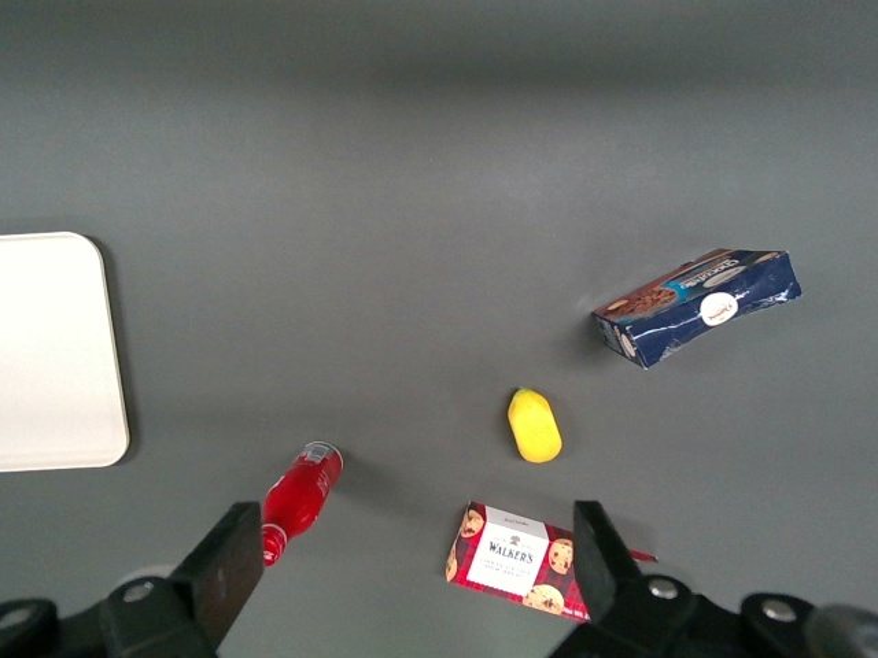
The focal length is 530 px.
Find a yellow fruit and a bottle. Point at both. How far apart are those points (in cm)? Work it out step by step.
Yellow fruit: pixel (531, 421), depth ≈ 56.0 cm
Bottle: pixel (297, 496), depth ≈ 49.2 cm
Difference across the image ≈ 23.7 cm
Depth difference = 56.0 − 49.2 = 6.8 cm
Distance = √(difference across the image² + depth difference²) = √(23.7² + 6.8²) = 24.7 cm
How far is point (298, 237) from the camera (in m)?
0.58
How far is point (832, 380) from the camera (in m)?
0.60
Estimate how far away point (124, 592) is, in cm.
9.7
